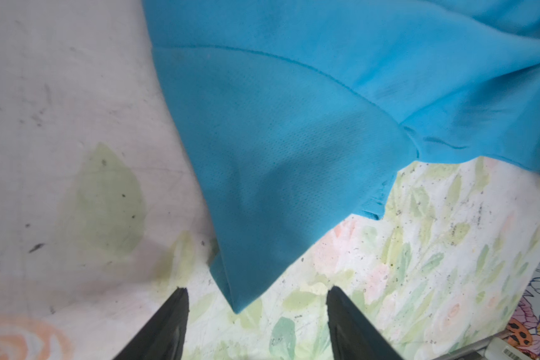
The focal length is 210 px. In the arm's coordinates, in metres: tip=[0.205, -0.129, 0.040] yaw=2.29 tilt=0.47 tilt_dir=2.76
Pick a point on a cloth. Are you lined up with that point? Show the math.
Cloth: at (313, 94)
Where the gripper would land: (246, 282)
Error right in the picture: about 0.035 m
Error up in the picture: about 0.085 m
Picture right, in the arm's axes = (cos(yaw), sin(yaw)) = (cos(2.29), sin(2.29)) = (-0.659, 0.752)
Picture up, in the arm's axes = (-sin(yaw), cos(yaw)) = (-0.752, -0.659)
Move = error right * picture right + error up * picture up = 0.035 * (-0.659, 0.752) + 0.085 * (-0.752, -0.659) = (-0.087, -0.030) m
Goal = tip + move = (0.205, -0.129) + (-0.087, -0.030) = (0.118, -0.159) m
Distance to move = sqrt((-0.087)^2 + (-0.030)^2) = 0.092 m
Lined up (within 0.02 m)? 0.092 >= 0.02, so no
